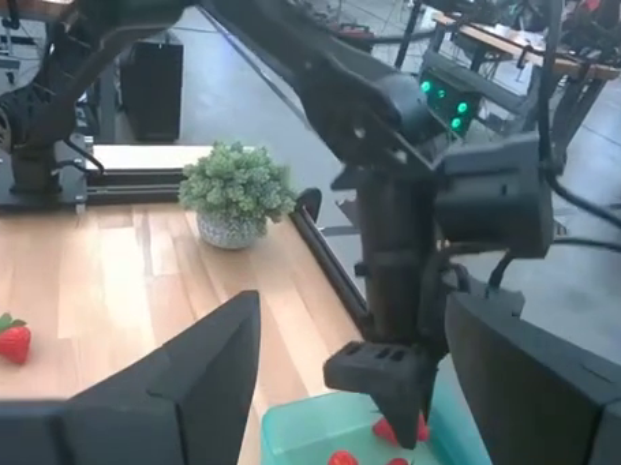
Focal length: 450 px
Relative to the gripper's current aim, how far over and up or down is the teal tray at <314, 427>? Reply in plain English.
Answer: That's 0.0 centimetres left and 24.8 centimetres down.
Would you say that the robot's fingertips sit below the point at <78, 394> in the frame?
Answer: No.
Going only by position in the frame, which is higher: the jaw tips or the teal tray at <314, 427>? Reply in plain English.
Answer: The jaw tips are higher in the frame.
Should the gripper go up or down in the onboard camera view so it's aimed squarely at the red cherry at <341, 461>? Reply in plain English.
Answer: Go down.
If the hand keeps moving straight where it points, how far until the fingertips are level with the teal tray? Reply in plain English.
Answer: Something like 22.8 centimetres.
